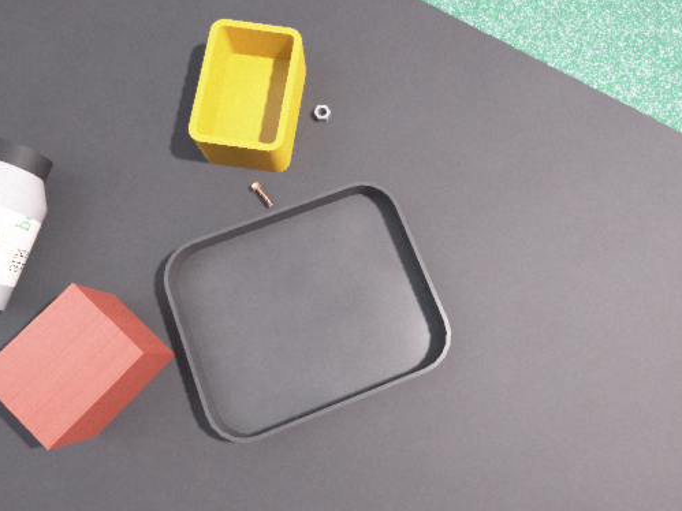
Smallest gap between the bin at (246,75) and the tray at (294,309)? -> About 1.2in
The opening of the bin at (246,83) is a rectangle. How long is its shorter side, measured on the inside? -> About 1.9in
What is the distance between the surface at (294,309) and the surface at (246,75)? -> About 6.5in
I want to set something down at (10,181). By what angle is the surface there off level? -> About 47°
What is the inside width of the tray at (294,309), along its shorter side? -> About 4.7in
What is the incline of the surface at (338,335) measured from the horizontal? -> About 0°
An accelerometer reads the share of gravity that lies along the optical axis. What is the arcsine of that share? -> About 75°
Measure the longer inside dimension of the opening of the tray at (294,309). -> About 5.7in
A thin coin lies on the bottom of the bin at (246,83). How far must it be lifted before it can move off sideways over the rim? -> About 1.0in
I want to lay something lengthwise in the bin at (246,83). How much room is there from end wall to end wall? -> About 3.0in
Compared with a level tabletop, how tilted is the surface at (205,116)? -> About 89°
